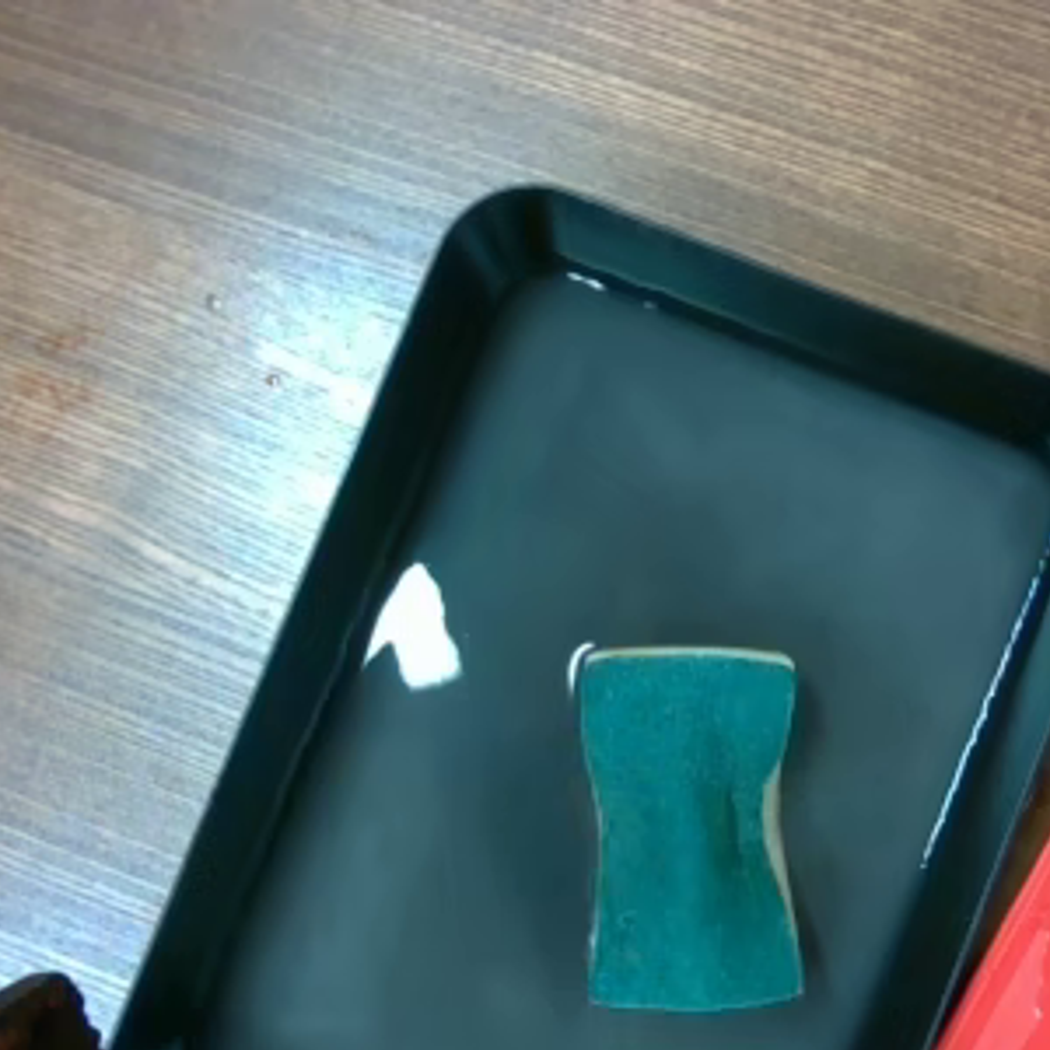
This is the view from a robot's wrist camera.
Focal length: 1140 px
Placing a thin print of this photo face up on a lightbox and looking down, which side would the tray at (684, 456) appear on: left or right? right
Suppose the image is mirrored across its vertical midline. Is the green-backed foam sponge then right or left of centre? left
